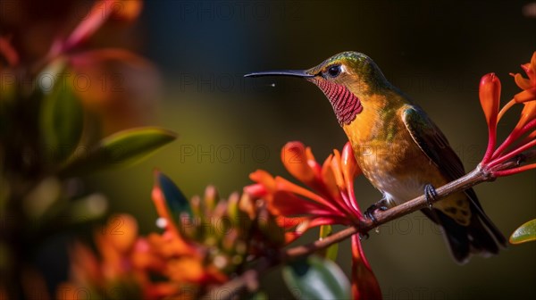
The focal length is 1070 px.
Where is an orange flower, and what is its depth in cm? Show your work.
Position in the image: (306, 200)
Opposite edges: (247, 192), (353, 187)
Apparent span = sqrt((353 - 247)**2 + (192 - 187)**2) = 106 px
True span ~ 2.6 cm
Depth = focal length * true span / apparent span = 1070 * 2.6 / 106 = 26.2 cm
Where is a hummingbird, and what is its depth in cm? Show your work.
Position in the image: (400, 150)
Opposite edges: (323, 62), (491, 254)
Apparent span = sqrt((491 - 323)**2 + (254 - 62)**2) = 255 px
True span ~ 8.1 cm
Depth = focal length * true span / apparent span = 1070 * 8.1 / 255 = 34.0 cm
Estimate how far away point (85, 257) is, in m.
0.25
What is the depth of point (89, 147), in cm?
25.3
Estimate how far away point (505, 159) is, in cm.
25.5
